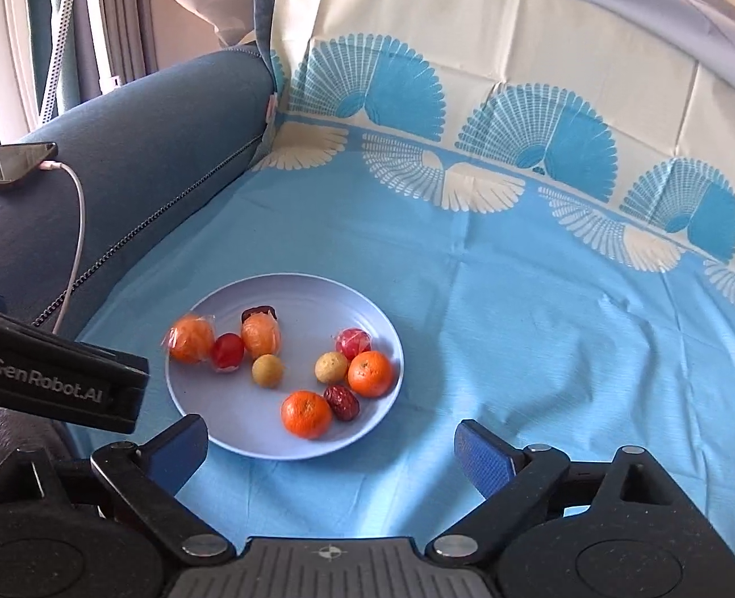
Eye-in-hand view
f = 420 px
> Measured from the camera, is the pale blue plate seen at [290, 300] farther than the spot at pixel [301, 73]?
no
> I need the actual distance from the tan round fruit seen at [268, 371] to the spot at pixel [162, 172], not the on-screen one. Report lengths in metres.
0.289m
> Compute the depth of the spot at pixel [107, 33] in camera coordinates. Report lengths in metres.
That's 0.619m.
> is the camera less than 0.28m away from the patterned cloth seen at [563, 311]
no
> Tell me how far into the scene the tan round fruit seen at [268, 371] sits, measured from the camera. Report lengths in metres.
Around 0.331m.
> Tell me the distance between the camera and the spot at pixel [258, 580]. Report lengths in metres.
0.047m from the camera.
> Distance of the spot at pixel [486, 530] from the lens, in metres?
I'd estimate 0.061m.
> What is the distance between the camera and the spot at pixel [162, 172], in metres?
0.447m from the camera.
